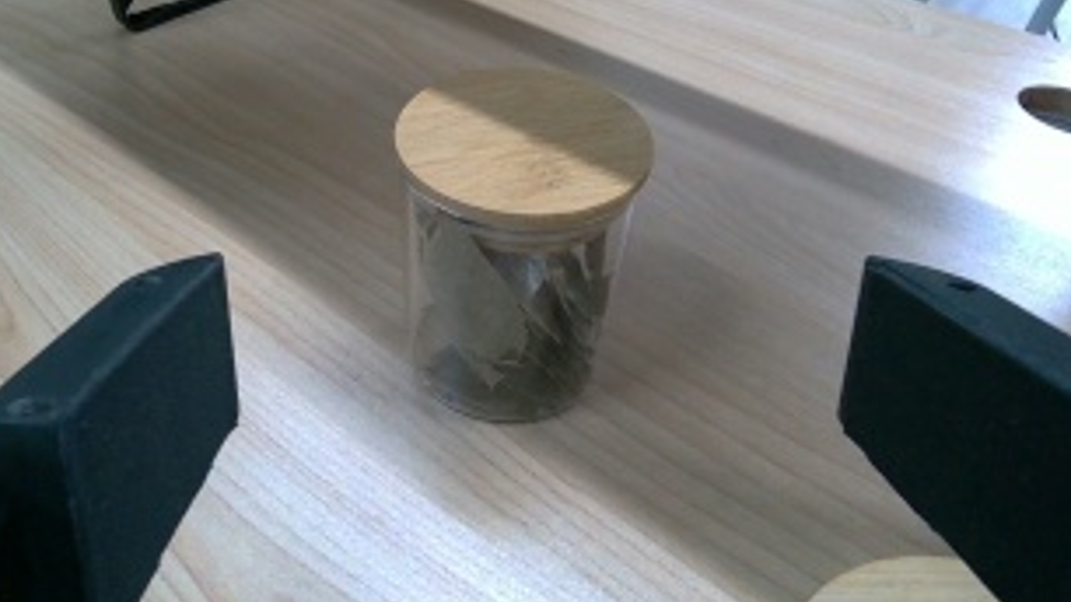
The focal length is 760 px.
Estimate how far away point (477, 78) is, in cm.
21.9
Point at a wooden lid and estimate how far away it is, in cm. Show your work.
Position in the image: (519, 141)
Opposite edges: (397, 150), (652, 150)
Span in the image = 652 - 397 = 255 px
True span ≈ 6.5 cm
Distance = focal length × true span / span in the image = 760 × 6.5 / 255 = 19.4 cm
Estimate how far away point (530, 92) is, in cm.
21.4
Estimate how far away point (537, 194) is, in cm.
18.1
